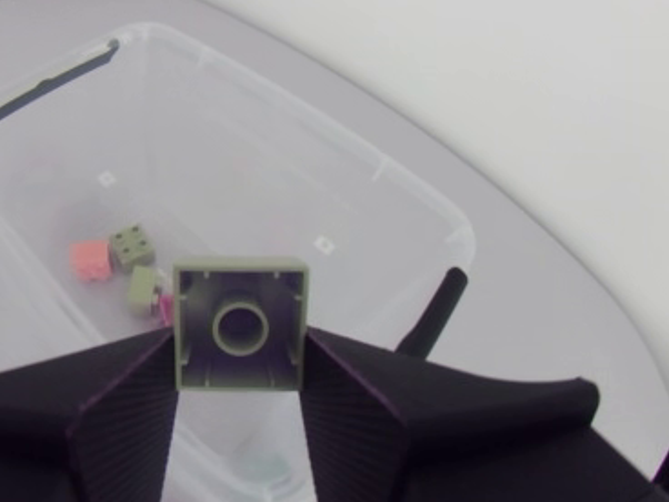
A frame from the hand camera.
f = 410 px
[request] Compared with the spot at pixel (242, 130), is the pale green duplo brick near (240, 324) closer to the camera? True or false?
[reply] True
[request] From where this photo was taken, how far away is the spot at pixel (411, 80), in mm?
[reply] 542mm
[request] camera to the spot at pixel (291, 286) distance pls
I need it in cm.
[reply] 9.8cm
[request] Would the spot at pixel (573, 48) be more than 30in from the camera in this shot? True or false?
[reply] False
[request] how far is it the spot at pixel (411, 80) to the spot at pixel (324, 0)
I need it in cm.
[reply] 17.3cm
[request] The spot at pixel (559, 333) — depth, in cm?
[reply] 44.4cm
